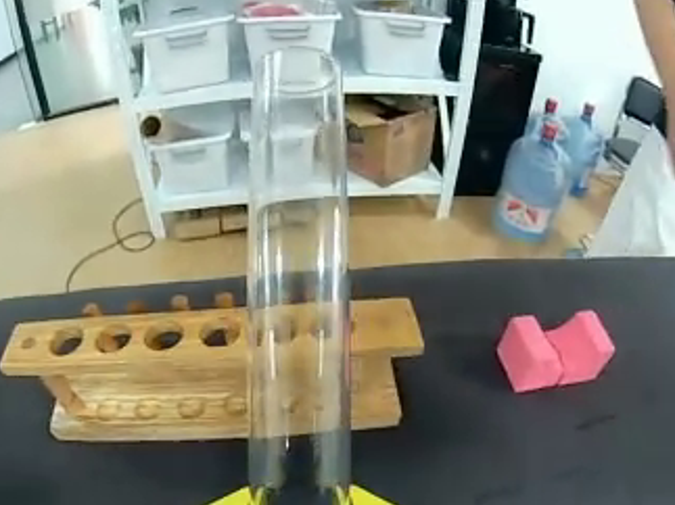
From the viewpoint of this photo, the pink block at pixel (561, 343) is 0.309 m away.
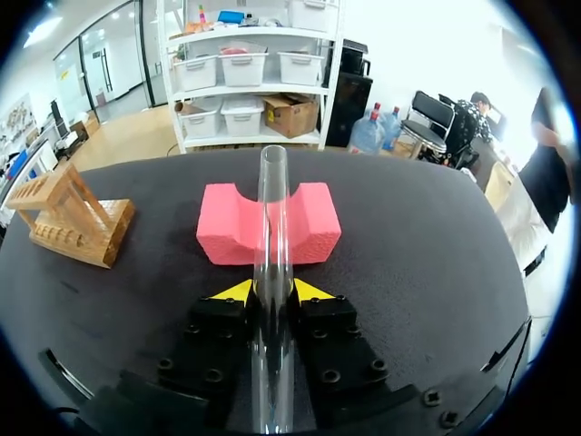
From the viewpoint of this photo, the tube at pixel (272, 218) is 0.112 m away.
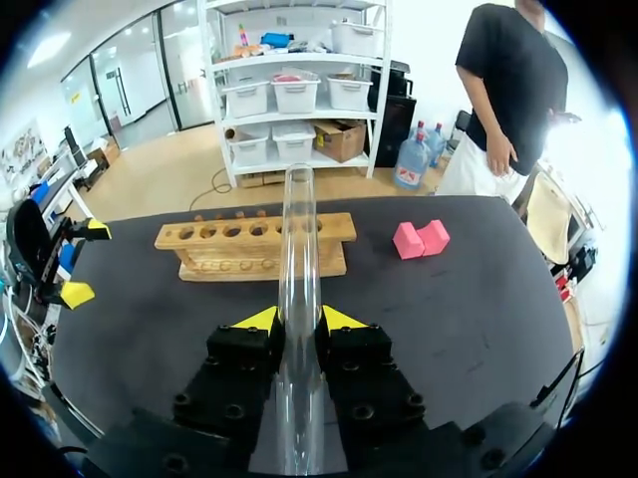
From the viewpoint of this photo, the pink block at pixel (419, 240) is 0.276 m away.
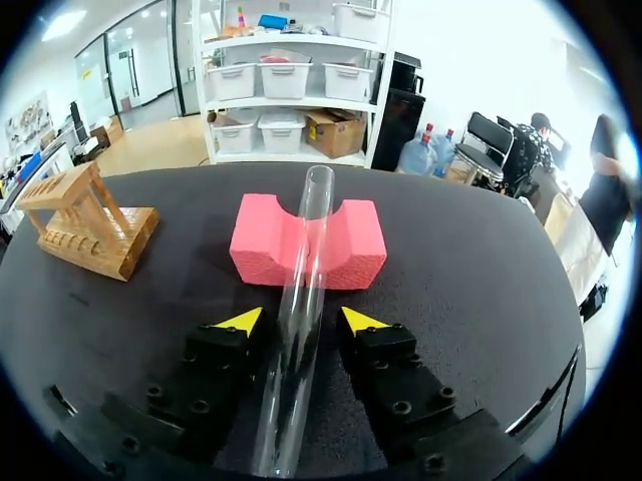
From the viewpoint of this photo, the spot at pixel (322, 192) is 0.124 m away.
